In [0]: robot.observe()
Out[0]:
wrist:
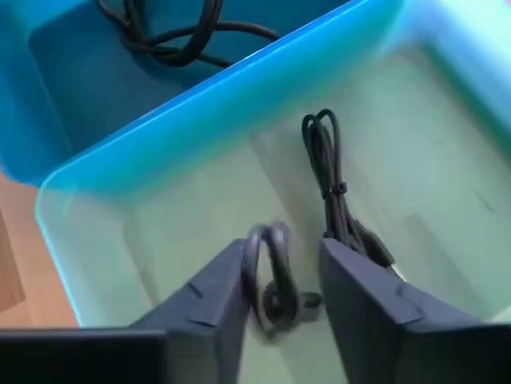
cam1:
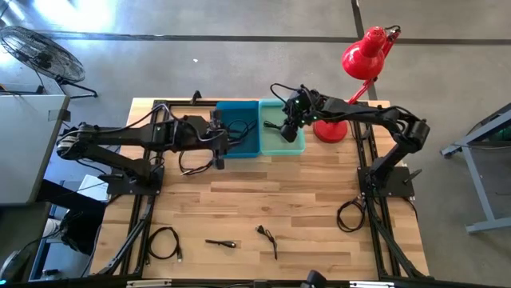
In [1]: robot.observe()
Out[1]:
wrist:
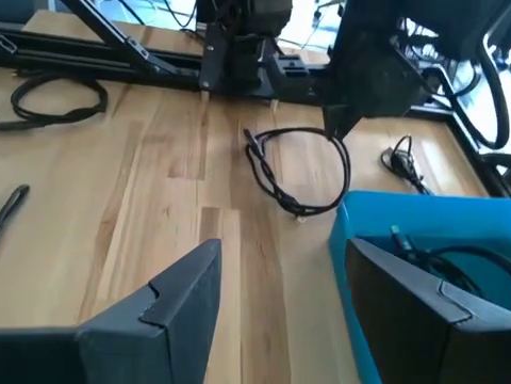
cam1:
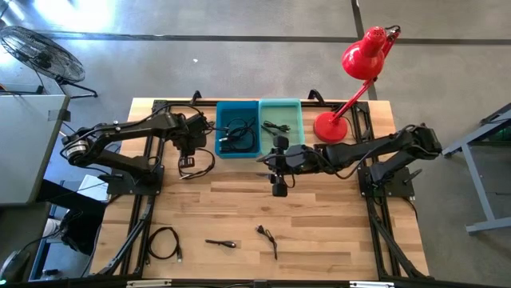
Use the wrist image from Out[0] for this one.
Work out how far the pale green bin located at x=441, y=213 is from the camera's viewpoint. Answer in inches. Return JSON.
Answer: {"answer_in": 8.4}
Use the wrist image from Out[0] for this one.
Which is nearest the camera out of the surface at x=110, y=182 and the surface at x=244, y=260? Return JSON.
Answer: {"answer": "surface at x=244, y=260"}
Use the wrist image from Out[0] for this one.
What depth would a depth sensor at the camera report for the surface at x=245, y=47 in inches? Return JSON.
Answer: {"answer_in": 10.3}
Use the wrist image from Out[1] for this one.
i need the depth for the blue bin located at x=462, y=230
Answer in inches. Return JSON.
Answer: {"answer_in": 16.8}
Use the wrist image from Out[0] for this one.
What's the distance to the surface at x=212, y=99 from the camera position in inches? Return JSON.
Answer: {"answer_in": 7.4}
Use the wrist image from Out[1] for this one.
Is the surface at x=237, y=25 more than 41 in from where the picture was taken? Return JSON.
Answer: {"answer": false}
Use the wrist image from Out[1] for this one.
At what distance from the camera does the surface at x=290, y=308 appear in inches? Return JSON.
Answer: {"answer_in": 13.4}
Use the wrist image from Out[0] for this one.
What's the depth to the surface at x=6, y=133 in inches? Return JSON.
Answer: {"answer_in": 7.7}
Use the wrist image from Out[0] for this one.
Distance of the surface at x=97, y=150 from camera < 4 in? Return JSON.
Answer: {"answer": false}
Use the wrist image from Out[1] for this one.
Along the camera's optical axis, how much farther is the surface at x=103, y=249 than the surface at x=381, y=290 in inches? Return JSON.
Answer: {"answer_in": 10.4}
